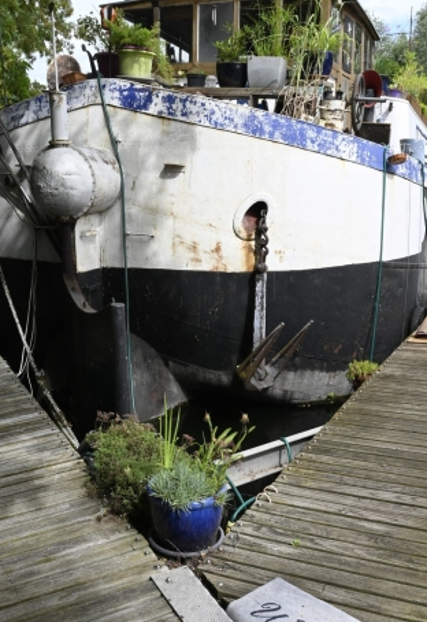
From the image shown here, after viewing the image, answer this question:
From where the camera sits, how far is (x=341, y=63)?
8.92m

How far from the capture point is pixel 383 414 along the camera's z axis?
5551 millimetres

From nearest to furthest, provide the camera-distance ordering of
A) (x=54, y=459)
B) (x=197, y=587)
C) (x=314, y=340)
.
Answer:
(x=197, y=587) → (x=54, y=459) → (x=314, y=340)

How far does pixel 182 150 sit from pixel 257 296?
4.68 ft

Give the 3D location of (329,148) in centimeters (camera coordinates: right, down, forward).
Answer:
(103, -145, 660)

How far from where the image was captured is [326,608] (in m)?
3.06

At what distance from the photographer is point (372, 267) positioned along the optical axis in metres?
7.44

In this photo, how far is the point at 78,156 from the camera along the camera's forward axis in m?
5.51

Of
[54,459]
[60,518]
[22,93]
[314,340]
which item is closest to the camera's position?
[60,518]

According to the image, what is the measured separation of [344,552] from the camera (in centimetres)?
354

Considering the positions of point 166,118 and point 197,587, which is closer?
point 197,587

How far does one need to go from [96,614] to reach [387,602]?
125 centimetres

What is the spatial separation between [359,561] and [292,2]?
7.30m

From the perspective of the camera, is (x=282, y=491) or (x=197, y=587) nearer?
(x=197, y=587)

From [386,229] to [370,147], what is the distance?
3.02 ft

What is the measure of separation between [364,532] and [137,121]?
3.71 meters

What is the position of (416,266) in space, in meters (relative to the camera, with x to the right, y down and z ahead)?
(2.46, -0.54, 8.91)

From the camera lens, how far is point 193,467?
12.1 ft

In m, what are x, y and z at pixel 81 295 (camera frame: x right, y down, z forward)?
(-1.10, -0.13, 6.07)

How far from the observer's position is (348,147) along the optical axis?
676cm

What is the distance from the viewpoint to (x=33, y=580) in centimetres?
323

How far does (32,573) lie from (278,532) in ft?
4.11

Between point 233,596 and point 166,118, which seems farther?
point 166,118
